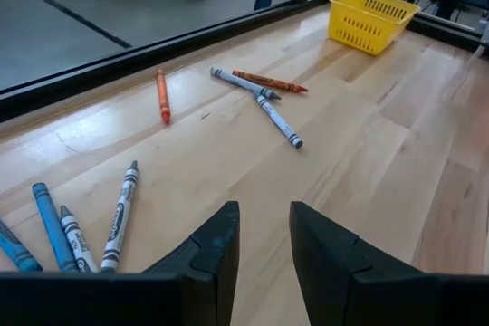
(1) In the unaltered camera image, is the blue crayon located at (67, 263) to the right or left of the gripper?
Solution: left
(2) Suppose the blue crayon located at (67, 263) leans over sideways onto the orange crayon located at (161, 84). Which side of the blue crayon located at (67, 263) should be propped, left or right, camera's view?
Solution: right
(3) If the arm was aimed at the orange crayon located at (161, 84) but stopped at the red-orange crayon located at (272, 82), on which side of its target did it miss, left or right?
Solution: right
